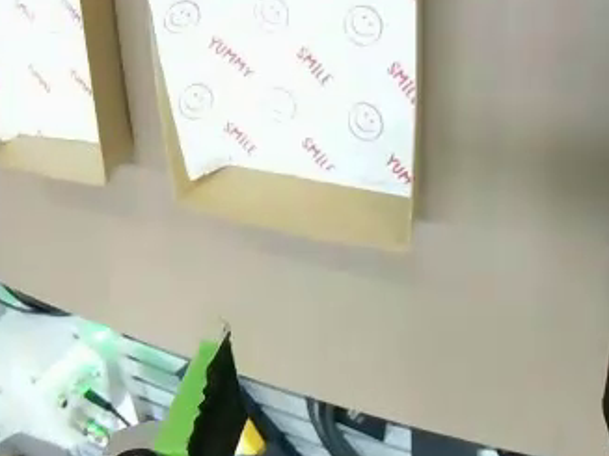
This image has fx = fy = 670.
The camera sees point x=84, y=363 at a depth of 75.4cm.
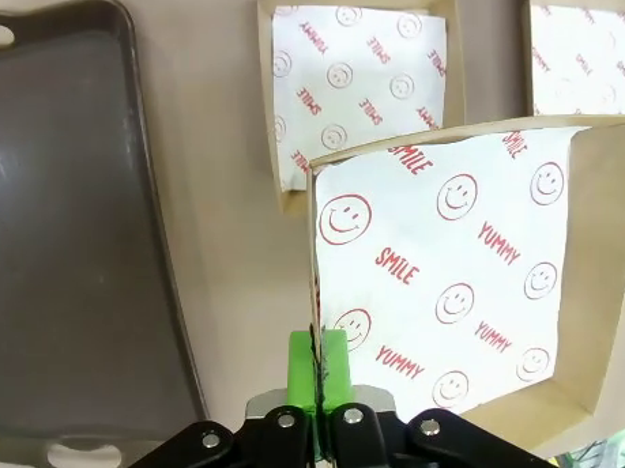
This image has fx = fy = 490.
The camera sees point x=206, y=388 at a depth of 40.3cm.
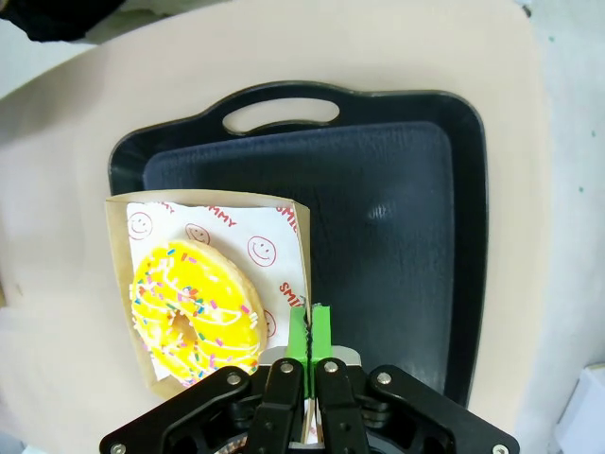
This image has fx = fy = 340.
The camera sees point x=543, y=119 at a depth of 22.7cm.
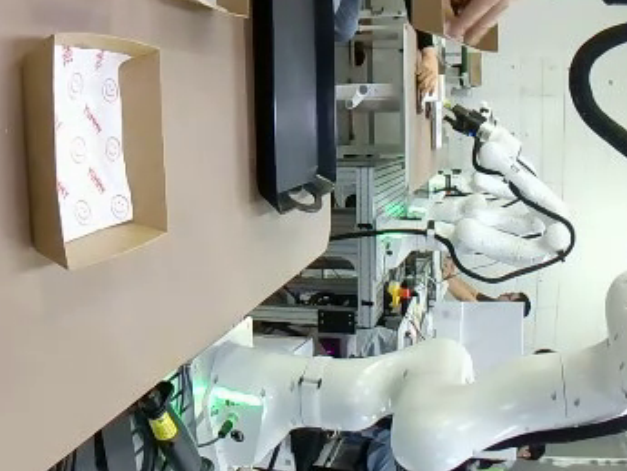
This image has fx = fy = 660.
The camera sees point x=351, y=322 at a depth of 253.6cm.
